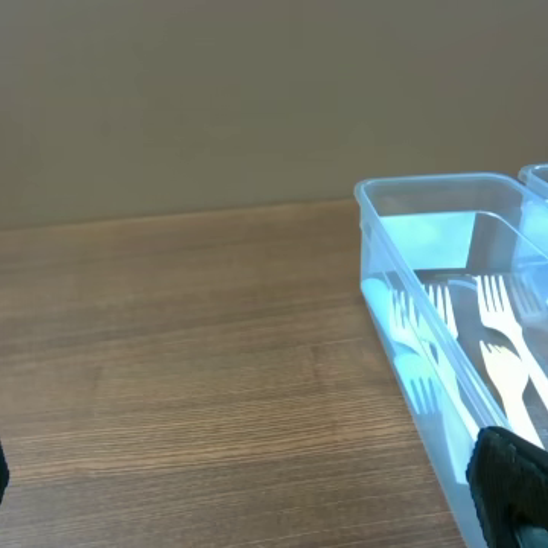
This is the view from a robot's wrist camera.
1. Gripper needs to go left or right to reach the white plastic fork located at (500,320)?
right
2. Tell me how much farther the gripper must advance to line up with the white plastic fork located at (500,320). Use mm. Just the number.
271
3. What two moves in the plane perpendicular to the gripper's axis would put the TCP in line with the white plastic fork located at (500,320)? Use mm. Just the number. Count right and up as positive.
[209, -135]
